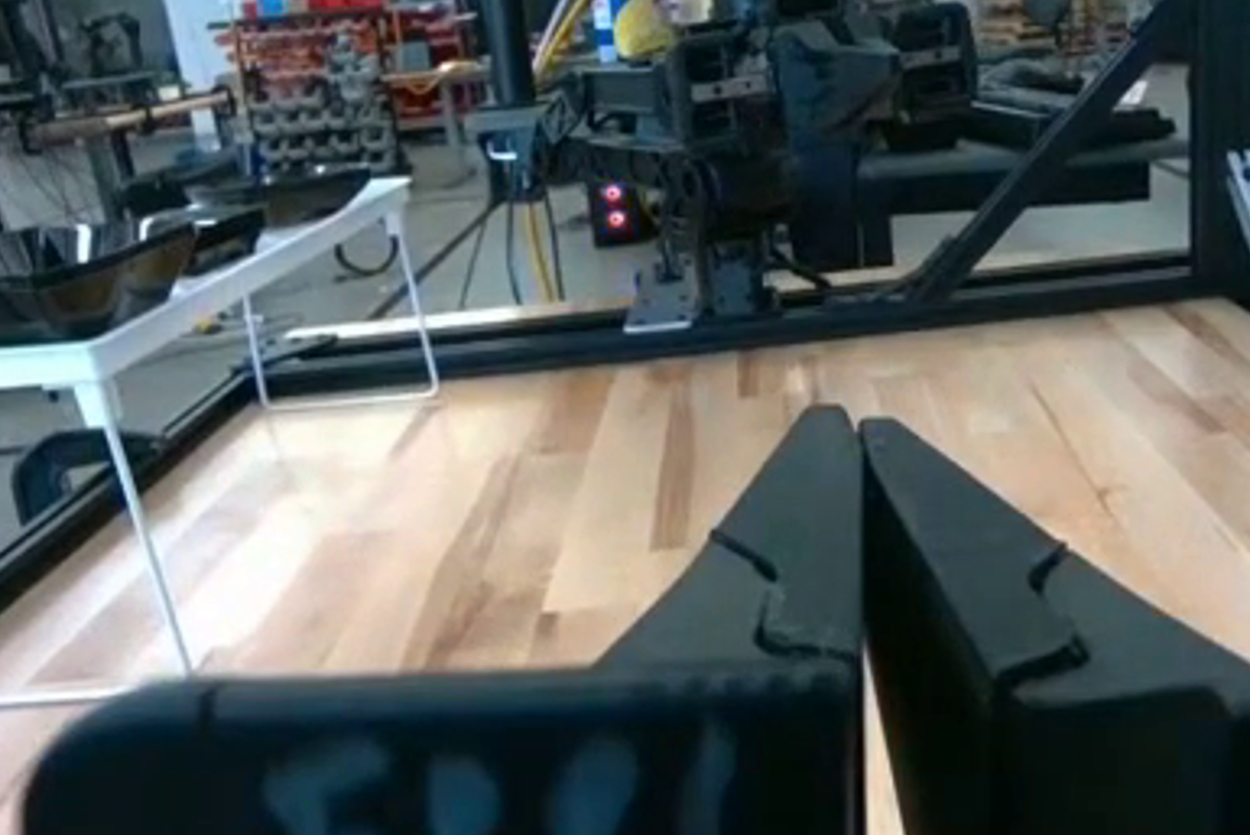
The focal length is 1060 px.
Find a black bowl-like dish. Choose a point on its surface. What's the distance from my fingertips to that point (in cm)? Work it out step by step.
Where the fingertips would meet: at (869, 459), depth ≈ 11.0 cm
Black bowl-like dish: at (43, 284), depth ≈ 38.7 cm
Ahead = object depth - fingertip depth = 38.7 - 11.0 = 27.7 cm
Right of the fingertips ≈ -28.1 cm
Down from the fingertips ≈ -1.6 cm
Total distance = sqrt(ahead^2 + right^2 + down^2) = sqrt(27.7^2 + (-28.1)^2 + (-1.6)^2) = 39.5 cm
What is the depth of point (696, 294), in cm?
69.8
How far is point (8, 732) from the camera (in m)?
0.37
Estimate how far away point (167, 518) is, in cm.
49.9
